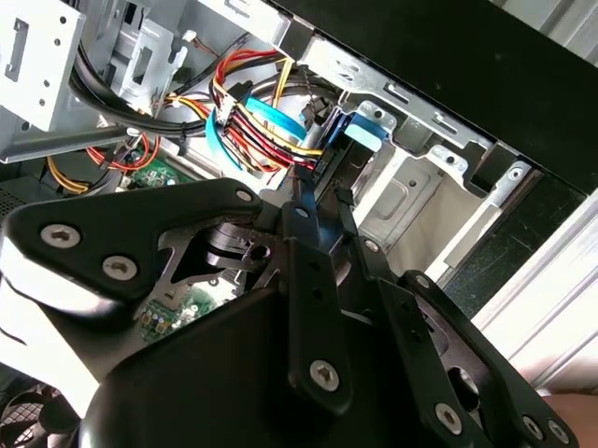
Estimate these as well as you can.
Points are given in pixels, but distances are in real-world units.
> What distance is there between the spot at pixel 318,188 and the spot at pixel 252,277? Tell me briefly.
About 7.6 centimetres apart.
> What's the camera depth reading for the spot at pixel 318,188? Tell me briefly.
It's 17.7 centimetres away.
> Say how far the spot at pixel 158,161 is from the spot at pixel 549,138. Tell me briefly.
approx 30.4 centimetres
